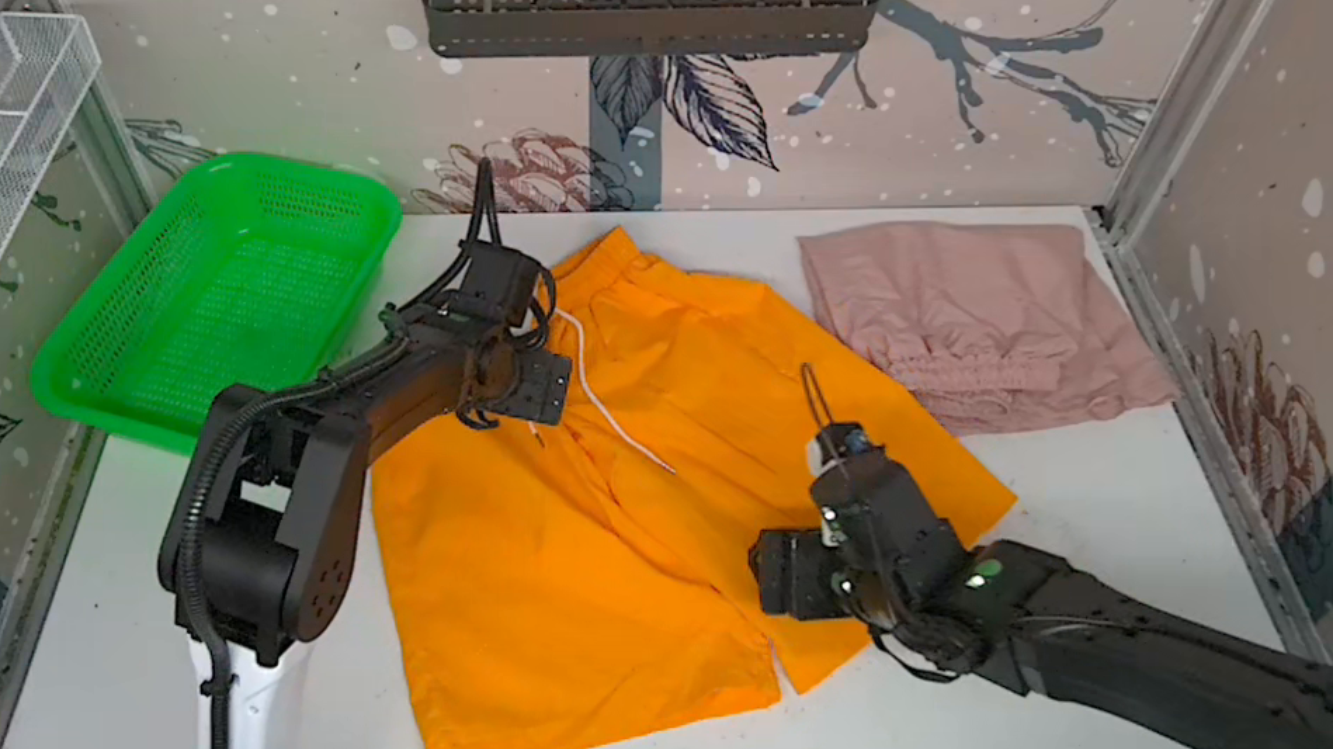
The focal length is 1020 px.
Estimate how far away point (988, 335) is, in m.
1.08
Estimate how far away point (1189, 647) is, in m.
0.52
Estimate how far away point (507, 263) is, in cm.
83.6
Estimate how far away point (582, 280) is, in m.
1.14
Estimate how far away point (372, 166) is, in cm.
121.0
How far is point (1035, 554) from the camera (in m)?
0.63
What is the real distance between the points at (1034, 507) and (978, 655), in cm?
43.4
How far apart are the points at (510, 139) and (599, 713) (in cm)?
63.8
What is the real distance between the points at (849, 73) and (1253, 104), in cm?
40.7
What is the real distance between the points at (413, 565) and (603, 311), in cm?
34.6
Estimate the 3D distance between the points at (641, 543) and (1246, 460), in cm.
63.8
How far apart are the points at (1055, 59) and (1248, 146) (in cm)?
20.8
